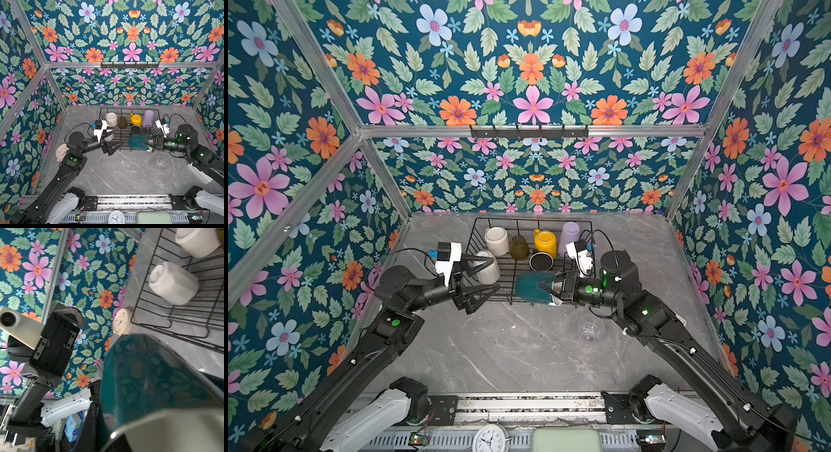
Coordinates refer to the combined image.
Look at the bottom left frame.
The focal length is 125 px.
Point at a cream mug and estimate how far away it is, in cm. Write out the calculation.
Pixel: (173, 283)
Edges: (152, 270), (194, 296)
Span in the image = sqrt((194 - 152)^2 + (296 - 270)^2) = 49 px
True span ≈ 13.0 cm
Depth = focal length * true span / span in the image = 125 * 13.0 / 49 = 33.2 cm
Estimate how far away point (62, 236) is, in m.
0.602
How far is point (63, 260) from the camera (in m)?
0.648
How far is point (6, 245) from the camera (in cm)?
55.7
